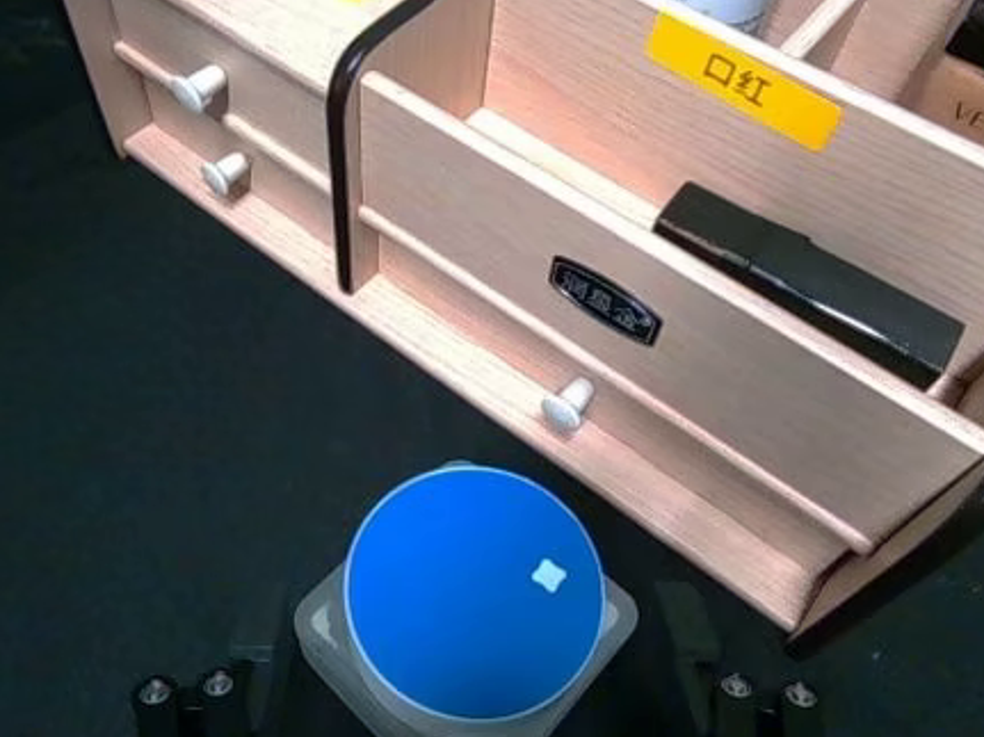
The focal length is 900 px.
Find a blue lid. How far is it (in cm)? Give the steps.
Pixel: (471, 587)
Endpoints: (345, 593), (603, 593)
Span in pixels = 603 - 345 = 258 px
Actual span ≈ 5.2 cm
Depth = focal length × actual span / span in pixels = 900 × 5.2 / 258 = 18.1 cm
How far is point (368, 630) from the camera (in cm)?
17.8
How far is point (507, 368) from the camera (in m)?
0.271
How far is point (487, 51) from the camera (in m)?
0.263
